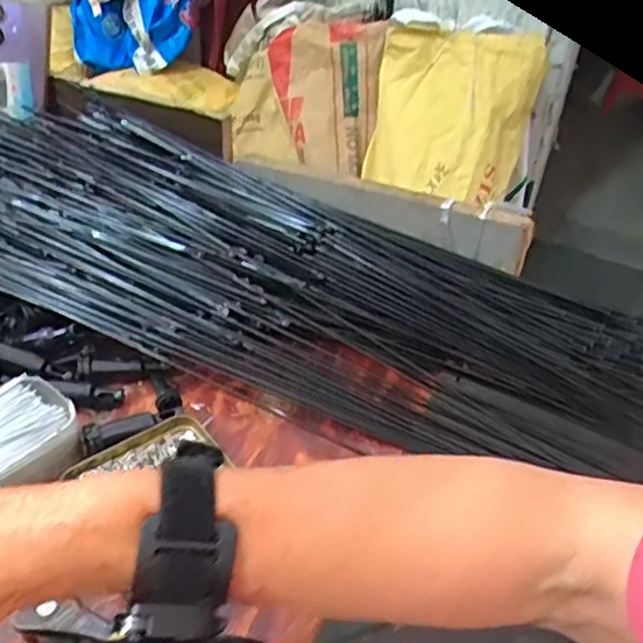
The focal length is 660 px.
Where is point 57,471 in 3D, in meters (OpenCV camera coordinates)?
(-0.164, 0.093, 0.407)

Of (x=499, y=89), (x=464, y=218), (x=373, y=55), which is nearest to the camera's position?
(x=464, y=218)

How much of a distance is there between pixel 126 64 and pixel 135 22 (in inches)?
4.61

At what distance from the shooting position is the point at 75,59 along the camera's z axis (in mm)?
1731

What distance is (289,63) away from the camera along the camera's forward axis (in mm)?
1549

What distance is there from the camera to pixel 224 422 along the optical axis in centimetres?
46.7

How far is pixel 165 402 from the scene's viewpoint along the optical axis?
45.9 centimetres

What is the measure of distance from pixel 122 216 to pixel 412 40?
1.039 metres

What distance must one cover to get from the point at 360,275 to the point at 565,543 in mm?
300

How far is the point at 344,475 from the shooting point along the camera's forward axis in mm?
264

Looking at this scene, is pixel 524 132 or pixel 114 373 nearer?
pixel 114 373

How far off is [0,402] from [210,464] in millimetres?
232

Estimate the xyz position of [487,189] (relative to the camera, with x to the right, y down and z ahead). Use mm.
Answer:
(323, -257, 1278)

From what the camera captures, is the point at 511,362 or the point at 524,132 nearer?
the point at 511,362

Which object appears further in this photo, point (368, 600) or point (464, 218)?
point (464, 218)

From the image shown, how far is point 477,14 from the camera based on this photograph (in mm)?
1381

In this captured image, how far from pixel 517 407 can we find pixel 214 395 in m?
0.224

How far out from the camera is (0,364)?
0.459 m

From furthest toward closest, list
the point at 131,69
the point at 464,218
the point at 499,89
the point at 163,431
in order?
the point at 131,69, the point at 499,89, the point at 464,218, the point at 163,431

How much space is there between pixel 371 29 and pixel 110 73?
2.501 ft

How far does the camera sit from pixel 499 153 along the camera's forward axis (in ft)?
4.364

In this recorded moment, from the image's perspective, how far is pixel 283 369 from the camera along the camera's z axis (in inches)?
18.90

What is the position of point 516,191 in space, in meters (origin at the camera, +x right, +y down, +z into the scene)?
(0.420, -0.280, 1.414)
